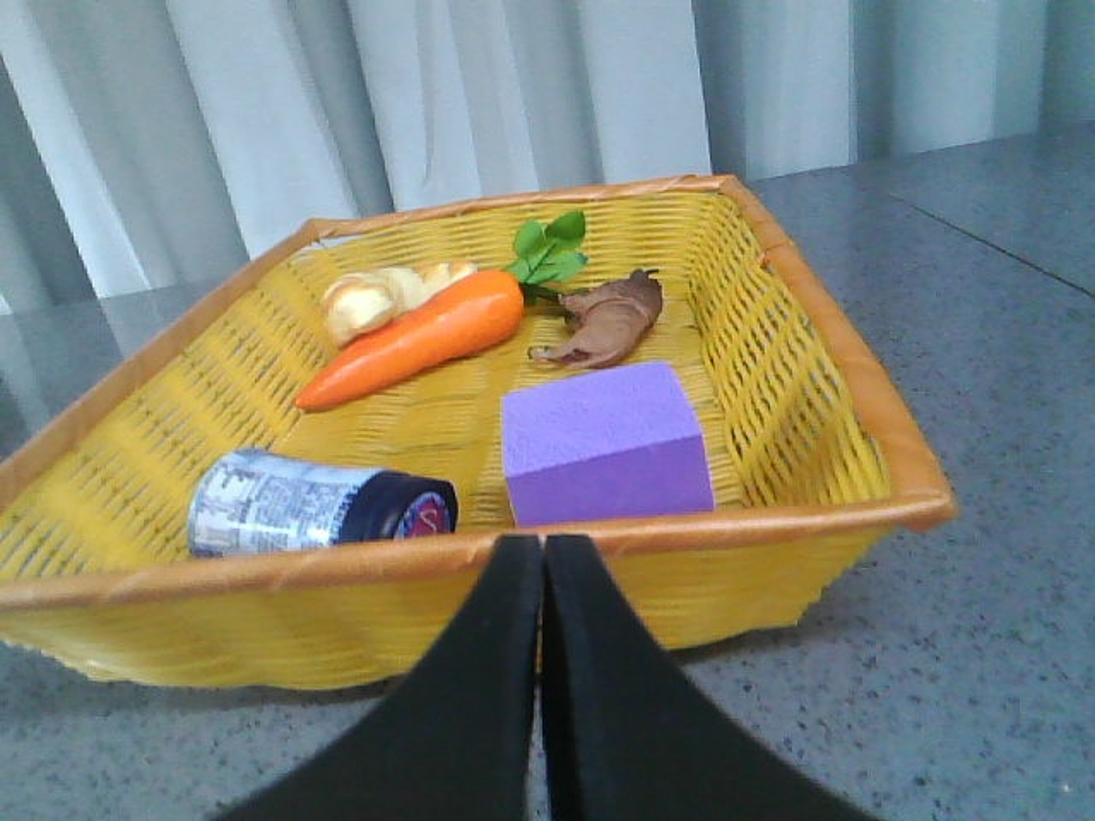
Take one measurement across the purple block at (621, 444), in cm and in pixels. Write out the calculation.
True span ~ 6.1 cm
Opposite edges: (504, 461), (702, 433)
Apparent span = sqrt((702 - 504)**2 + (461 - 433)**2) = 200 px
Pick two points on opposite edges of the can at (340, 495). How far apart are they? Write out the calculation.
True span ~ 8.8 cm
Opposite edges: (191, 505), (454, 489)
Apparent span = sqrt((454 - 191)**2 + (505 - 489)**2) = 263 px
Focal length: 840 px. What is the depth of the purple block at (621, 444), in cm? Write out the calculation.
Distance from the camera = focal length * true span / apparent span = 840 * 6.1 / 200 = 25.6 cm
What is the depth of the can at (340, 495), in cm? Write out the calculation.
Distance from the camera = focal length * true span / apparent span = 840 * 8.8 / 263 = 28.1 cm
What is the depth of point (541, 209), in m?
0.544
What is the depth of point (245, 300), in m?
0.449
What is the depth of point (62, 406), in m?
0.516
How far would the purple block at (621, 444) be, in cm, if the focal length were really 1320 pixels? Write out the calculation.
Distance from the camera = focal length * true span / apparent span = 1320 * 6.1 / 200 = 40.3 cm
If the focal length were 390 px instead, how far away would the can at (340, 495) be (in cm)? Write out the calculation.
Distance from the camera = focal length * true span / apparent span = 390 * 8.8 / 263 = 13.0 cm
